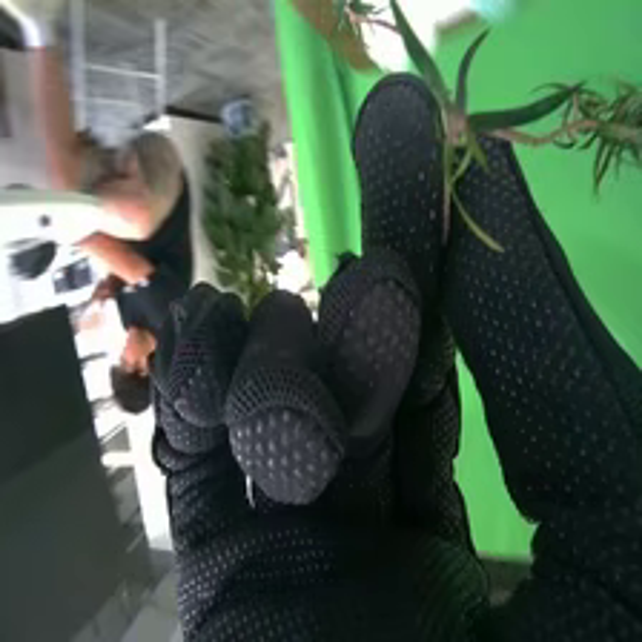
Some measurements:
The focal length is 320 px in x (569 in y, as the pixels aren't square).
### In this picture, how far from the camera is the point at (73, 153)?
1347 mm

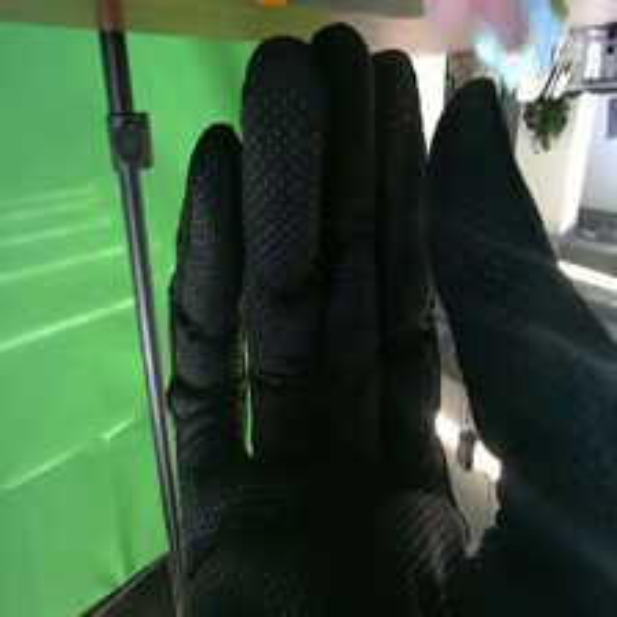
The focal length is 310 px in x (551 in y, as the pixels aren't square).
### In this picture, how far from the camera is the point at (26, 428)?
891 mm

